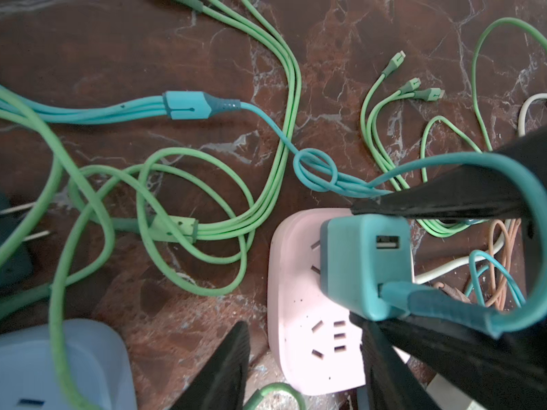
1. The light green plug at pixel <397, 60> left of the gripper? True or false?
false
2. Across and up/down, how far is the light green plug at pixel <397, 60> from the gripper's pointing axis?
right 88mm, then up 103mm
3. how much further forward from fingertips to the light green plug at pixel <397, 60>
185mm
